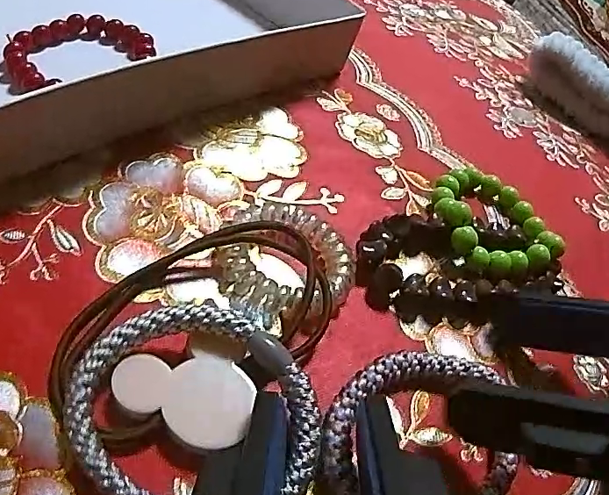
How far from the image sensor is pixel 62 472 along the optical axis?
10.6 centimetres

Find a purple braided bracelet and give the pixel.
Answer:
[394, 379]

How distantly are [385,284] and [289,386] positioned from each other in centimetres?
5.5

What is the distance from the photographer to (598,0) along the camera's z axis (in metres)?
2.339

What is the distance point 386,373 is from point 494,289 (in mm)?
59

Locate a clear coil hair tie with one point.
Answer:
[280,265]

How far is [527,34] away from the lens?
0.435 meters

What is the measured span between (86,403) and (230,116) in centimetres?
13.3

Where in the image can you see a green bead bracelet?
(499,230)

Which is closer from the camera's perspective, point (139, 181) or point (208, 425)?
point (208, 425)

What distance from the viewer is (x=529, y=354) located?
6.77 inches

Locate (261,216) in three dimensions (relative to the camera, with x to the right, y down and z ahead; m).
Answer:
(-0.014, -0.010, 0.178)

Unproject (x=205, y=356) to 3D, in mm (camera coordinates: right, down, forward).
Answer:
(-25, 27, 130)

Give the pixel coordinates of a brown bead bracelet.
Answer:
[411, 274]

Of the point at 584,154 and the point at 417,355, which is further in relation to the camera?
the point at 584,154

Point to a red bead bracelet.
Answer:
[78,50]

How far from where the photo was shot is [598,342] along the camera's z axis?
0.494ft

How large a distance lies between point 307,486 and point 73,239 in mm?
97

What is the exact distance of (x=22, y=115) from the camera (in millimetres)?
140

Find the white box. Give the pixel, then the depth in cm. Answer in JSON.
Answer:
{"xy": [183, 98], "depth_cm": 19.2}

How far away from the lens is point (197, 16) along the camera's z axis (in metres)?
0.264

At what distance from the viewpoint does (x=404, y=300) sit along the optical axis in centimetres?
17.2
